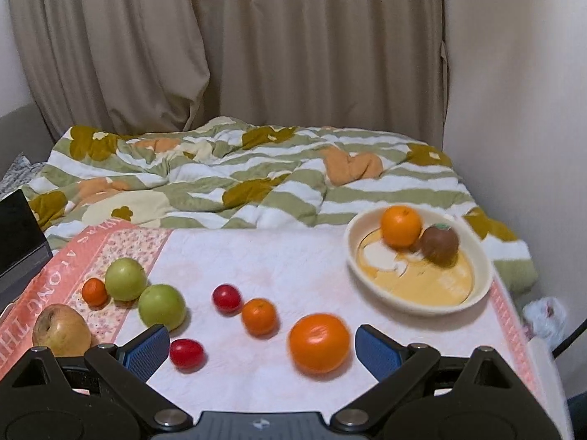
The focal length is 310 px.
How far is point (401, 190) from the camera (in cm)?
83.7
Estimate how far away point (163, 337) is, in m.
0.119
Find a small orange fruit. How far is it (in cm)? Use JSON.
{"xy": [259, 318], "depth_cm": 30.0}
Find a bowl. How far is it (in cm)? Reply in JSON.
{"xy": [367, 221], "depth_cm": 40.5}
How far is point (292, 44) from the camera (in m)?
1.156
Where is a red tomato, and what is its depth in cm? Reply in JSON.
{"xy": [188, 354], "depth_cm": 27.8}
